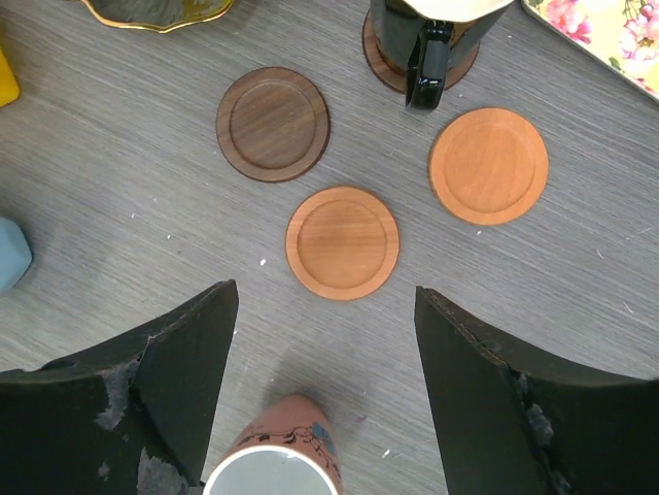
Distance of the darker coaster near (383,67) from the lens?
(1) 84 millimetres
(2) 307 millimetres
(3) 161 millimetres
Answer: 2
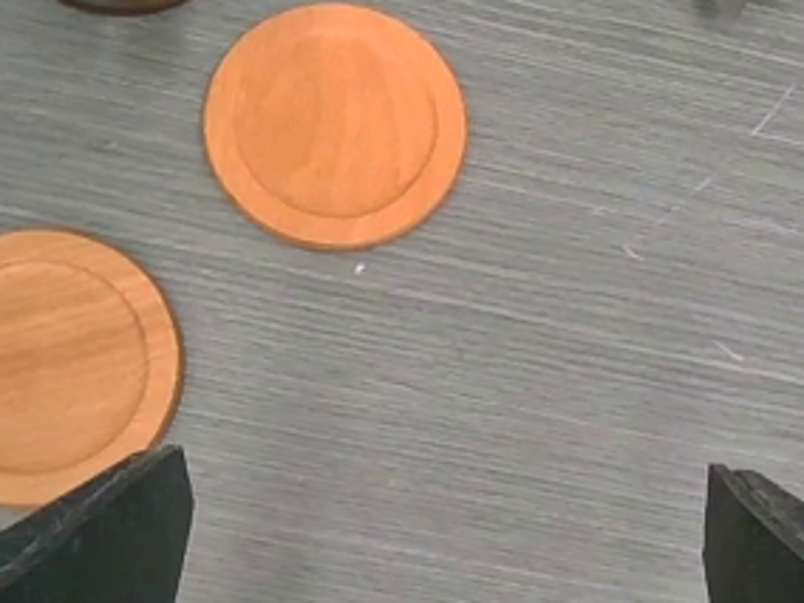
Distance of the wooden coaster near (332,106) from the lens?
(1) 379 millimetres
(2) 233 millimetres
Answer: 1
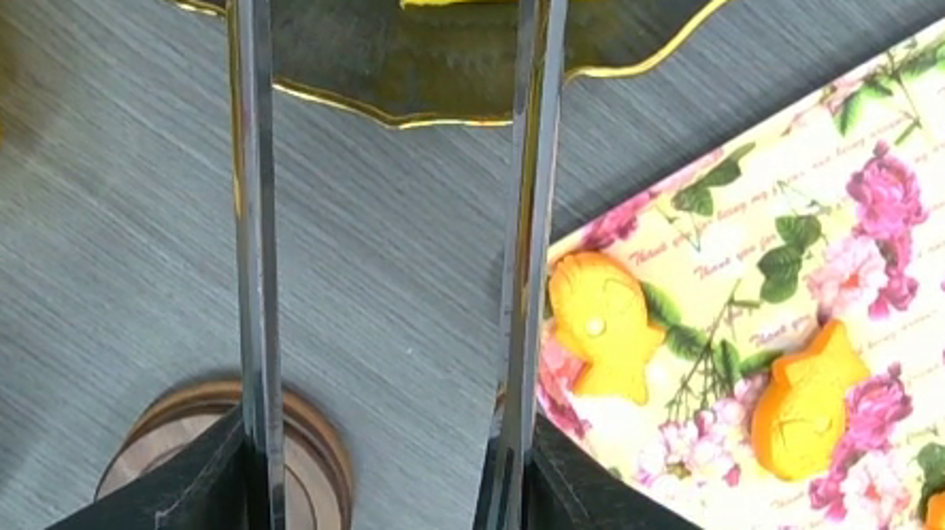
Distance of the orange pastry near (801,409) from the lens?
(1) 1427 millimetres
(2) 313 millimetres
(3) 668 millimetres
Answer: 2
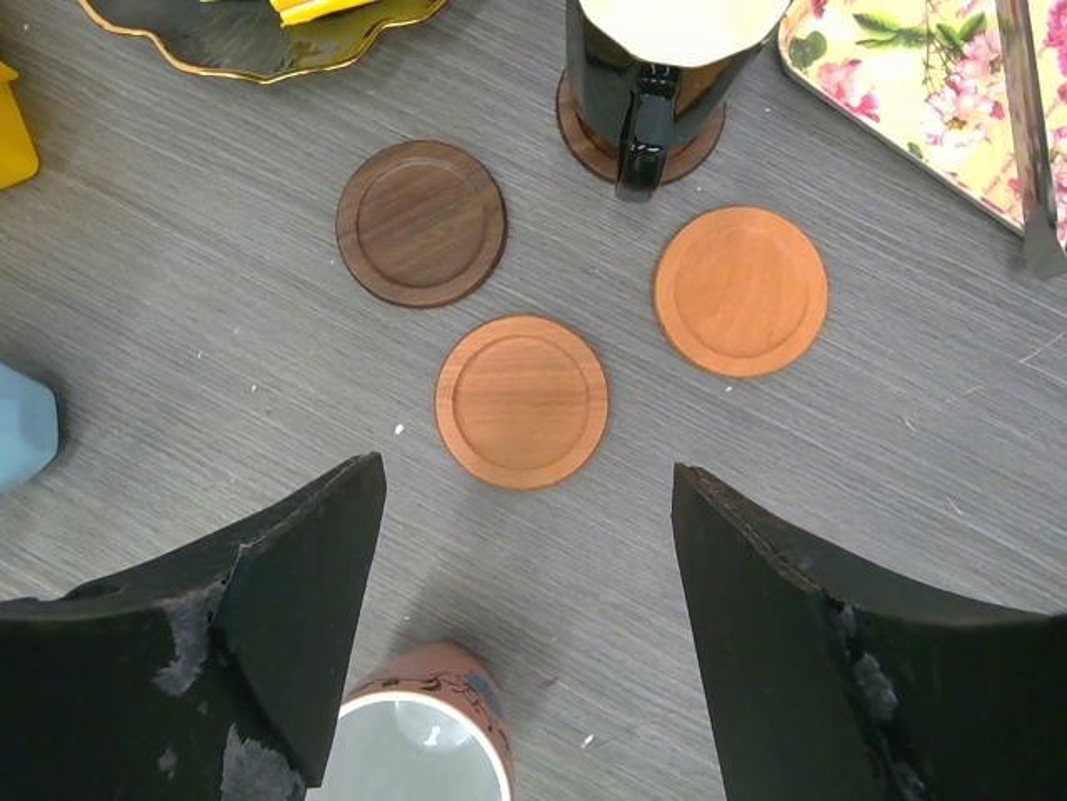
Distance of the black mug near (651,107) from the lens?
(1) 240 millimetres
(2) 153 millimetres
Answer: 1
